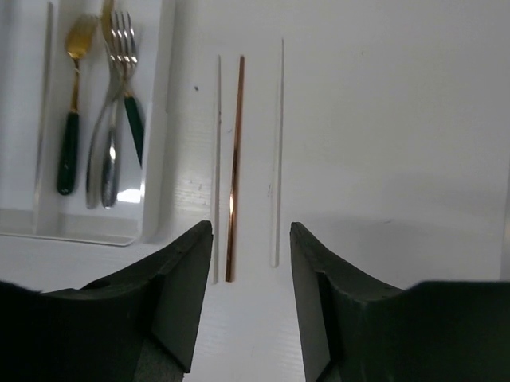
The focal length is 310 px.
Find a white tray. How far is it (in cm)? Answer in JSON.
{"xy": [34, 211], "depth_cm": 31.7}
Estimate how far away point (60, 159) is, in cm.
31.1
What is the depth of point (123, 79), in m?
0.315
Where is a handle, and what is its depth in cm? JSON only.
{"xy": [66, 178], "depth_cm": 31.0}
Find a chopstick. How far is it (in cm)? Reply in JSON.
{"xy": [233, 219], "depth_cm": 31.5}
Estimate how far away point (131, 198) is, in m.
0.315
